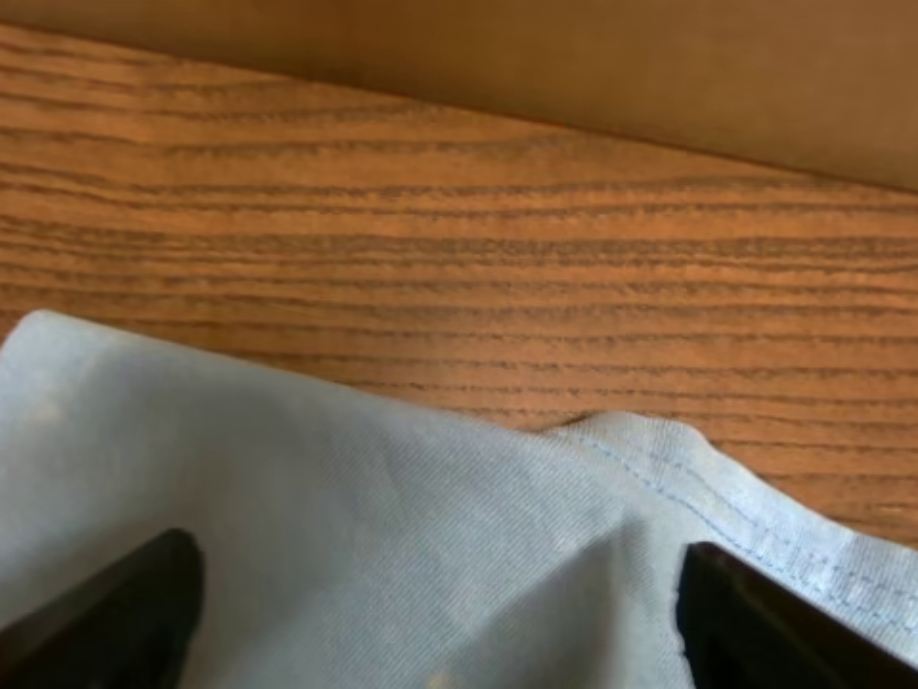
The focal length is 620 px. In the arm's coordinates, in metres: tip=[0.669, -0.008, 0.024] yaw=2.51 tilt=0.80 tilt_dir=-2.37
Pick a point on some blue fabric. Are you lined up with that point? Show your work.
Blue fabric: pixel (444, 552)
Where the gripper would land if it went straight down: (419, 564)
Offset right in the picture ≈ 0.005 m
Offset up in the picture ≈ 0.003 m
Picture right, in the arm's axes = (cos(yaw), sin(yaw)) = (cos(2.51), sin(2.51)) = (-0.807, 0.590)
Picture up, in the arm's axes = (-sin(yaw), cos(yaw)) = (-0.590, -0.807)
Move = offset right × picture right + offset up × picture up = 0.005 × (-0.807, 0.590) + 0.003 × (-0.590, -0.807) = (-0.006, 0.001) m
Goal = tip + move = (0.669, -0.008) + (-0.006, 0.001) = (0.663, -0.007) m
Distance to move = √((-0.006)² + 0.001²) = 0.006 m
Lined up (within 0.02 m)? 0.006 < 0.02, so yes
